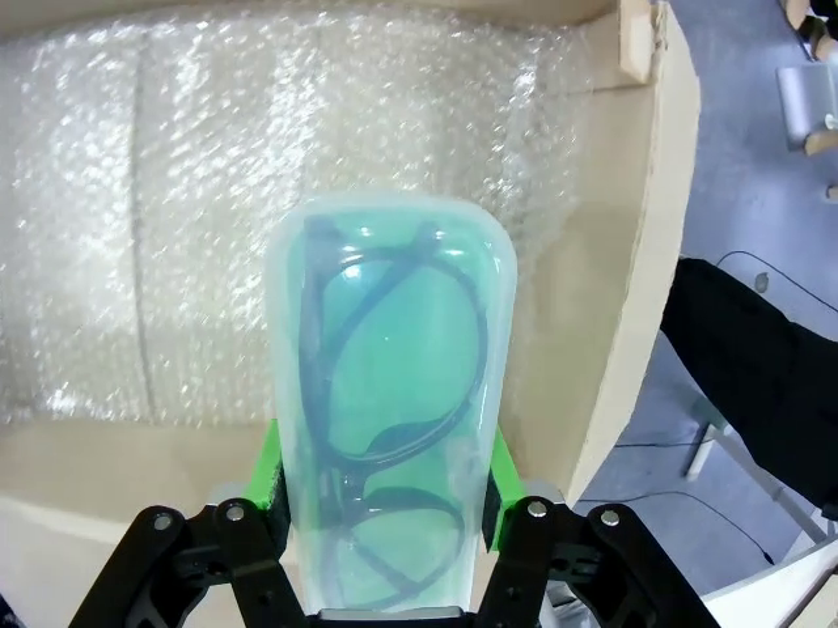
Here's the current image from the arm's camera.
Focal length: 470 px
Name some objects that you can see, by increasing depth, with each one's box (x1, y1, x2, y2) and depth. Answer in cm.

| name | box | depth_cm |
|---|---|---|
| cardboard box | [0, 0, 699, 627] | 19.3 |
| bubble wrap | [0, 0, 588, 424] | 21.5 |

